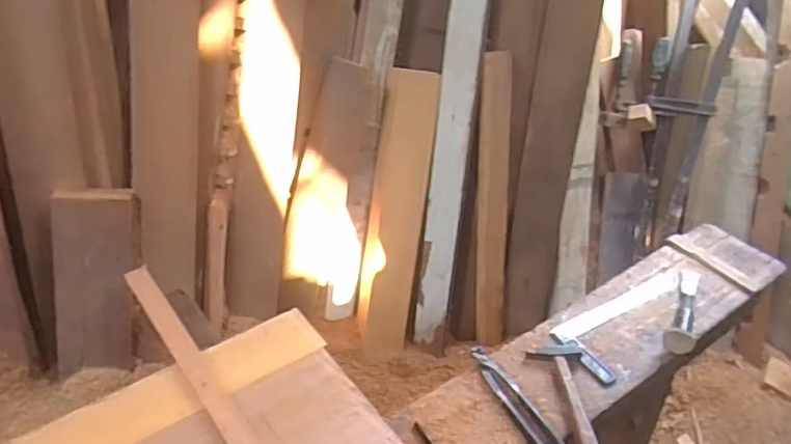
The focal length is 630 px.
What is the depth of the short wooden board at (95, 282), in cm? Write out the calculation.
Edge pixels: (94, 188), (101, 366)
True span ≈ 32.2 cm
Apparent span = √((101 - 94)² + (366 - 188)²) = 178 px
Distance from the camera = focal length · true span / apparent span = 630 · 32.2 / 178 = 114.0 cm
